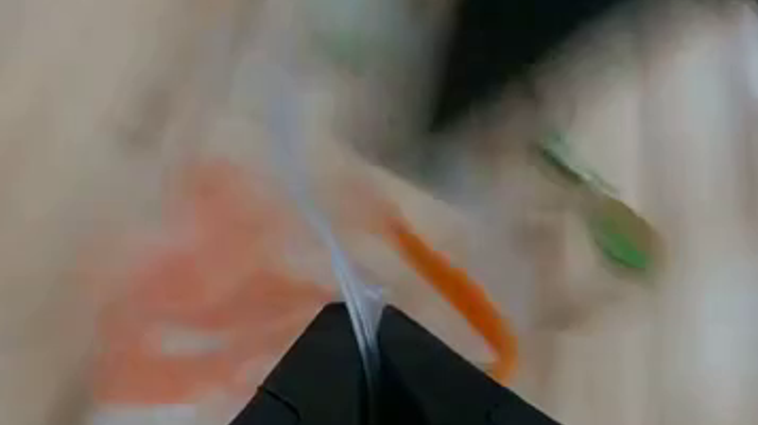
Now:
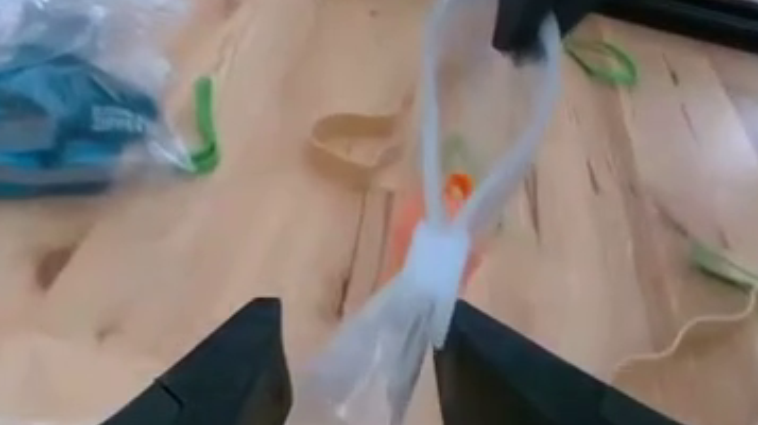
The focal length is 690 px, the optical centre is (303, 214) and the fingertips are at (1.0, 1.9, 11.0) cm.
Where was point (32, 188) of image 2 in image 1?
out of view
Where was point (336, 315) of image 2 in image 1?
[146, 142]
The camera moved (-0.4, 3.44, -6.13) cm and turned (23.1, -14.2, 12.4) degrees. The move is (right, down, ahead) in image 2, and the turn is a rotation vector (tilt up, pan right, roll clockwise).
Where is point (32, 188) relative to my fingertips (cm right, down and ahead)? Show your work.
Match in image 1: out of view, so can't triangulate
Depth: about 31.1 cm
Right of the camera = (x - centre x) * depth / focal length = (32 - 303) * 31.1 / 690 = -12.2 cm
Down from the camera = (y - centre y) * depth / focal length = (188 - 214) * 31.1 / 690 = -1.2 cm
Offset = (right, down, depth) - fingertips = (-12.2, -1.2, 31.1) - (1.0, 1.9, 11.0) = (-13.2, -3.1, 20.1) cm
Between the fingers? no
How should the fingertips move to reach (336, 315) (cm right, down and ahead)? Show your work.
Match in image 1: (146, 142)
Lens distortion: small
With the camera's turn undone = (146, 142) rotated by (-23.1, 14.2, -12.4) degrees = (337, 442)
Shift in y = 442 - 315 = 127 px
Pixels from centre = 442 - 214 = 228 px
Depth = (focal length * move down - pixels from centre * move ahead) / shift = (690 * 3.44 - 228 * (-6.13)) / 127 = (2373.6 - (-1397.64)) / 127 = 3771.24 / 127 = 29.7 cm
Right of the camera = (x - centre x) * depth / focal length = (336 - 303) * 29.7 / 690 = 1.4 cm
Down from the camera = (y - centre y) * depth / focal length = (315 - 214) * 29.7 / 690 = 4.3 cm
Offset = (right, down, depth) - fingertips = (1.4, 4.3, 29.7) - (1.0, 1.9, 11.0) = (0.4, 2.4, 18.7) cm
Between the fingers? no
